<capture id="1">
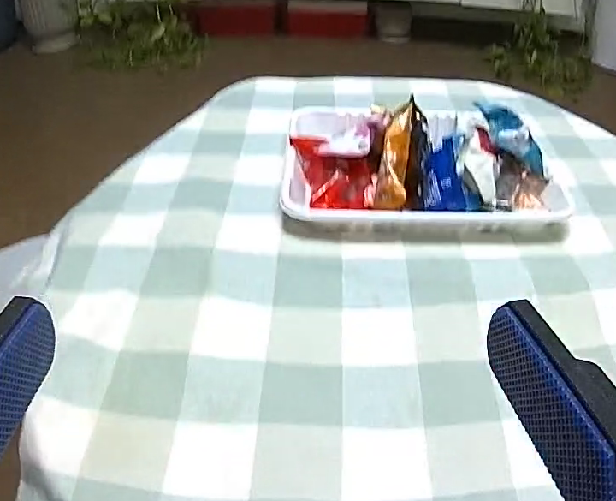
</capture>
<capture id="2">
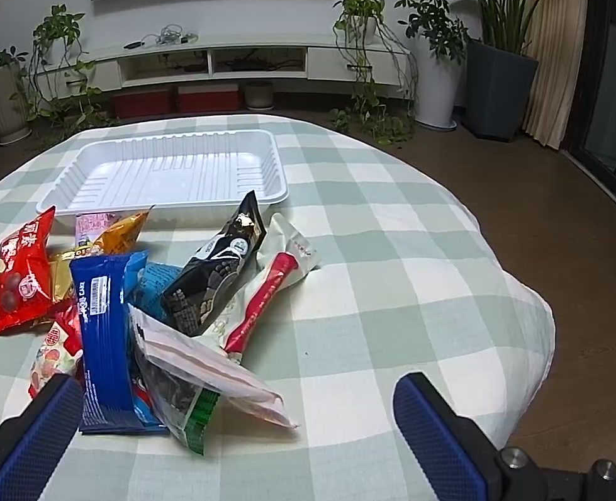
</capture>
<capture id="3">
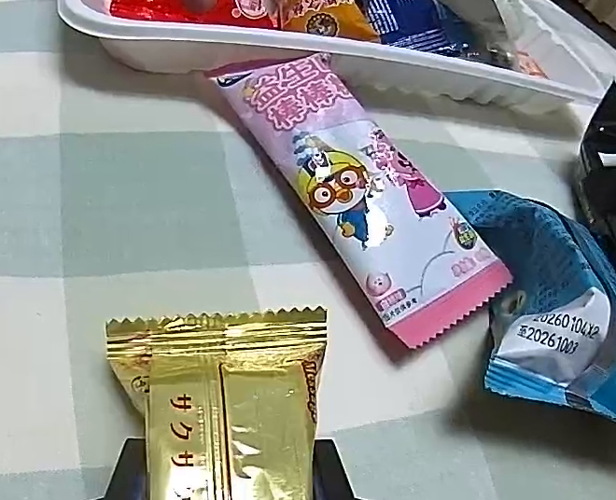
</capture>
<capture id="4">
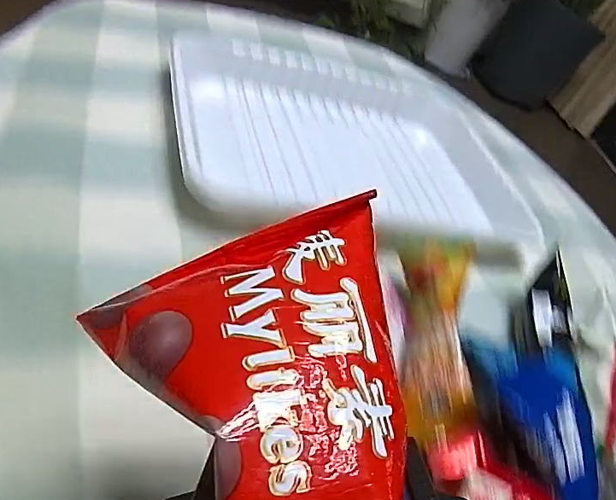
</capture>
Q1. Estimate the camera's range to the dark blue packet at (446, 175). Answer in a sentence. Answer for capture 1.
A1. Measured from the camera, the dark blue packet at (446, 175) is 44.4 cm away.

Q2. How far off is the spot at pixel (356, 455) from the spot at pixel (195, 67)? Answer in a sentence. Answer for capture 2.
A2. The Euclidean distance from the spot at pixel (195, 67) to the spot at pixel (356, 455) measures 217.0 cm.

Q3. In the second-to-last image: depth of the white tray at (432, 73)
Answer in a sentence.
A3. Looking through the camera, the white tray at (432, 73) is about 23.4 cm away.

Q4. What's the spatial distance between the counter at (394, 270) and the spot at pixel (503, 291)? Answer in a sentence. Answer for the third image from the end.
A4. Measured in 3D, the distance from the counter at (394, 270) to the spot at pixel (503, 291) is 10.3 cm.

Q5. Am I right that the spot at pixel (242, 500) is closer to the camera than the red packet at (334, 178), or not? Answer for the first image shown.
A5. yes

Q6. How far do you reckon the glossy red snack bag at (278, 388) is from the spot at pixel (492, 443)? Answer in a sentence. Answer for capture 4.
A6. A string stretched from the glossy red snack bag at (278, 388) to the spot at pixel (492, 443) would measure 14.6 cm.

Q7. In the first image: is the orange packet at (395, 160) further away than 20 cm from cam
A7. yes

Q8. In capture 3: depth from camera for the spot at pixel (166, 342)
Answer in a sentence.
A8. From the lens, the spot at pixel (166, 342) is about 12.2 cm away.

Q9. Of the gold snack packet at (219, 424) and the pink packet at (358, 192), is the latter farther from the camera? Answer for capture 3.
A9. yes

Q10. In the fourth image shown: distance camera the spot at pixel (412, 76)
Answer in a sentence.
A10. The camera depth at the spot at pixel (412, 76) is 58.7 cm.

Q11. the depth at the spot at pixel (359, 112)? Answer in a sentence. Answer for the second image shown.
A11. The spot at pixel (359, 112) is at a depth of 194.5 cm.

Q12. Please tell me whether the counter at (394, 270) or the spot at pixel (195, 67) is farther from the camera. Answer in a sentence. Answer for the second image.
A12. Comparing the counter at (394, 270) with the spot at pixel (195, 67), the object at greater depth is the spot at pixel (195, 67).

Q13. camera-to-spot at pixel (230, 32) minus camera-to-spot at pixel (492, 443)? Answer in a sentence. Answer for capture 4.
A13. The distance from the camera to the spot at pixel (230, 32) exceeds that to the spot at pixel (492, 443) by 28.8 cm.

